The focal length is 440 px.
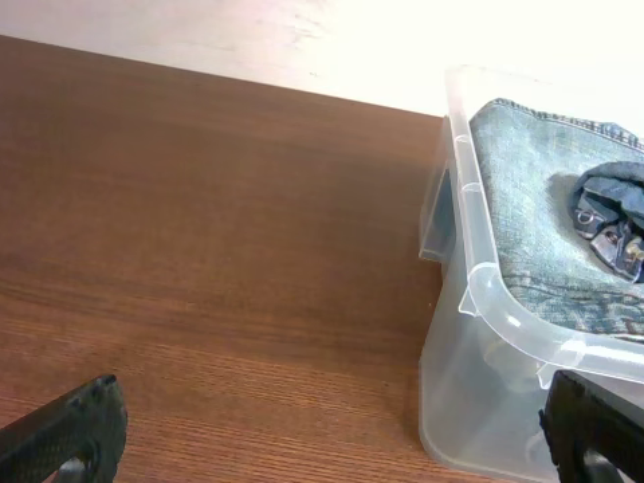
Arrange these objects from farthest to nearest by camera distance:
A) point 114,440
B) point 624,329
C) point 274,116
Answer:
point 274,116 → point 624,329 → point 114,440

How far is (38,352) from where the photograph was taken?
0.848 ft

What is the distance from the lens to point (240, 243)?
0.352m

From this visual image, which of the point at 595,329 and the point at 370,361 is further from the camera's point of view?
the point at 370,361

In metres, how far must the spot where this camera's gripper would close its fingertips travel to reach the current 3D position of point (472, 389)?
0.120

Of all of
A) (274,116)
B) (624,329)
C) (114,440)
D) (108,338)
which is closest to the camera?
(114,440)

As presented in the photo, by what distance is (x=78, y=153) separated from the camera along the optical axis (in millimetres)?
415

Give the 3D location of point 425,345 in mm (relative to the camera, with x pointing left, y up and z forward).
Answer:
(-69, -69, 284)

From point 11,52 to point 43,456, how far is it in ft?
2.161

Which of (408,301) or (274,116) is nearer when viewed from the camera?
(408,301)

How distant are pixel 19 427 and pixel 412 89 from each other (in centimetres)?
58.9

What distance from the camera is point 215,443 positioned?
232 mm

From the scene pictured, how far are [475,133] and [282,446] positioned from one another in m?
0.233

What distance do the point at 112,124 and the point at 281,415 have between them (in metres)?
0.366

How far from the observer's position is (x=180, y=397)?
248 millimetres

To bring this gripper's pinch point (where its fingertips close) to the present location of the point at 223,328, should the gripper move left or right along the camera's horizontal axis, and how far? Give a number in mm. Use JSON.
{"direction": "left", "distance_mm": 68}

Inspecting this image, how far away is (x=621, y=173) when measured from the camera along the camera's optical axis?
9.33 inches

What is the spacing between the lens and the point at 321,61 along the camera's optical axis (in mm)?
574

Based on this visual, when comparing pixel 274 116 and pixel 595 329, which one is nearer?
pixel 595 329

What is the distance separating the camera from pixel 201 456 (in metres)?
0.226

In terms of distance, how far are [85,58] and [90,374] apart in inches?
19.25

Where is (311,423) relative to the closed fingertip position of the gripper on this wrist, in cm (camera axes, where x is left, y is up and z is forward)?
(0.9, -6.9, 15.2)

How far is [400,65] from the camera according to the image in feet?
1.854

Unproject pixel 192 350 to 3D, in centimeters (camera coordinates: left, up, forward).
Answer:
(8.0, -6.8, 27.3)

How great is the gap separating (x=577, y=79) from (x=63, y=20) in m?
0.676

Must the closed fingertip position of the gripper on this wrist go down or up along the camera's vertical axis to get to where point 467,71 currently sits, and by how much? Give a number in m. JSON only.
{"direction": "up", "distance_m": 0.165}

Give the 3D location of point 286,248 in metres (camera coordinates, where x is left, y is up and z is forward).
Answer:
(0.028, -0.006, 0.355)
